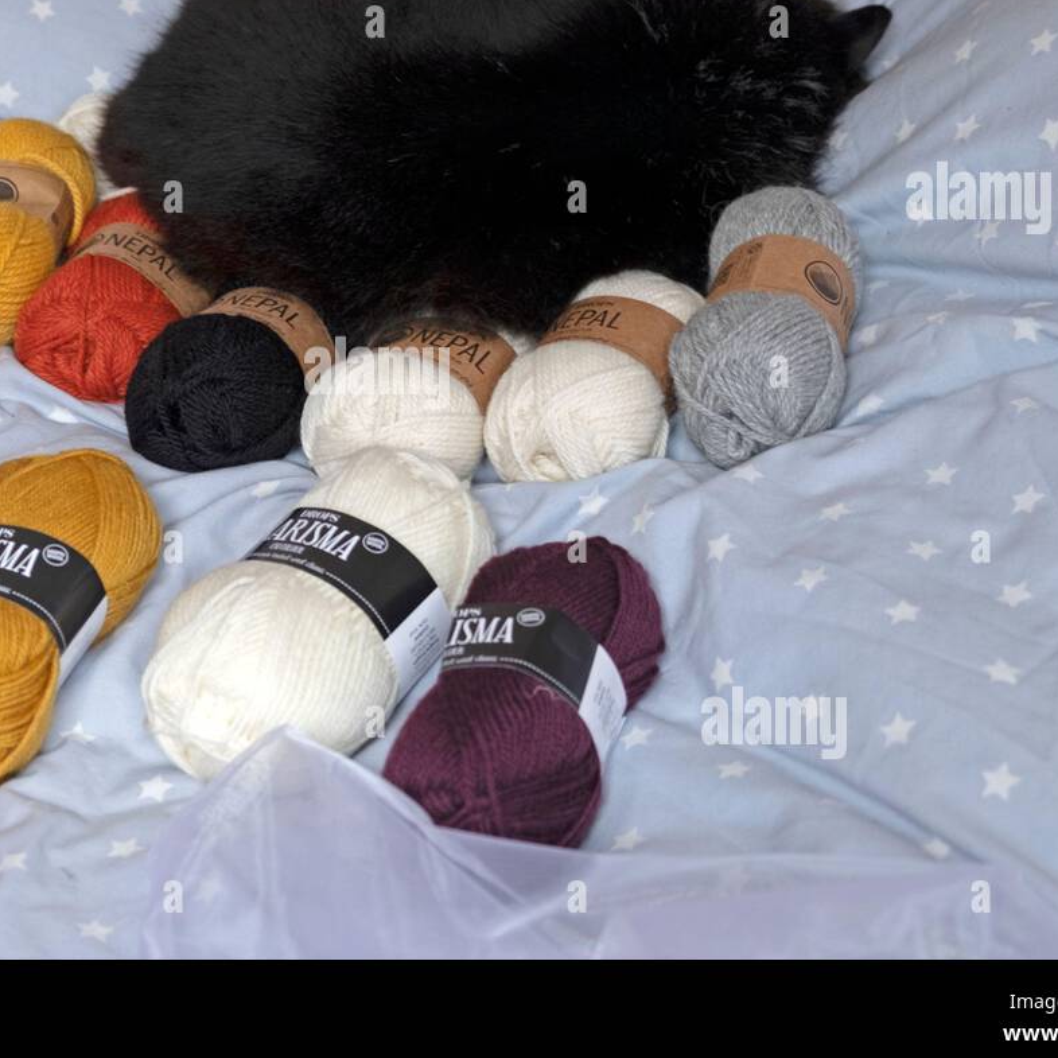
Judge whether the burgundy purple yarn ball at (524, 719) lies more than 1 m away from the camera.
no
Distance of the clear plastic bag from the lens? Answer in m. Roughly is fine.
0.76
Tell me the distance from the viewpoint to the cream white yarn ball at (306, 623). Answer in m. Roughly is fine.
0.84
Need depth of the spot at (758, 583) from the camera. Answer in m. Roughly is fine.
0.88
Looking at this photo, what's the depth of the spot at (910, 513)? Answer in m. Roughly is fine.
0.89
